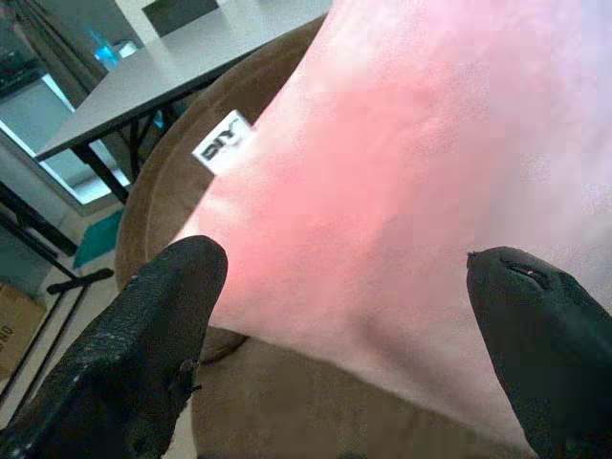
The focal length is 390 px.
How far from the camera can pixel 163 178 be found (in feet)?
2.06

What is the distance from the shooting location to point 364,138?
19.3 cm

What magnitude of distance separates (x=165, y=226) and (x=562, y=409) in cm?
60.2

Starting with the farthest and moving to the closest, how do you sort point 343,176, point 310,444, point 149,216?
point 149,216
point 310,444
point 343,176

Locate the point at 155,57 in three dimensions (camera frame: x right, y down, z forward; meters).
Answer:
(-0.413, -0.466, 1.035)

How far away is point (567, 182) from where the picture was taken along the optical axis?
17.5 centimetres

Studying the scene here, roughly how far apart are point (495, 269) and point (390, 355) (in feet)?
0.44

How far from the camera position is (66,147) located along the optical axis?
81.9 centimetres

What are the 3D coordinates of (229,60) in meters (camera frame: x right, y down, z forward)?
(-0.152, -0.324, 0.733)

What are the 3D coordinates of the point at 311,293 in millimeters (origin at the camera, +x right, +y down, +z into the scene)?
(1, 34, 213)

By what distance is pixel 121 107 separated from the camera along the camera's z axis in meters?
0.81

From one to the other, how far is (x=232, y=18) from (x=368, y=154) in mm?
959

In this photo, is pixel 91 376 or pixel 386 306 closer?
pixel 91 376

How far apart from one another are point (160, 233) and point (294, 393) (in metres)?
0.31

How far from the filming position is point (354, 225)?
20.2 centimetres

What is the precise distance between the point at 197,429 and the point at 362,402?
11.54 inches

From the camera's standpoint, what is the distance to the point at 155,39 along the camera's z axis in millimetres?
1250

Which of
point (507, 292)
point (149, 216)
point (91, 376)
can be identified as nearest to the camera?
point (91, 376)

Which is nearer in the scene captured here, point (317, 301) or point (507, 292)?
point (507, 292)

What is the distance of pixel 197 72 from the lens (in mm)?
762

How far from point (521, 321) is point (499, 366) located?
14 mm

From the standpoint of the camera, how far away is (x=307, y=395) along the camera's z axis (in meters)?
0.55
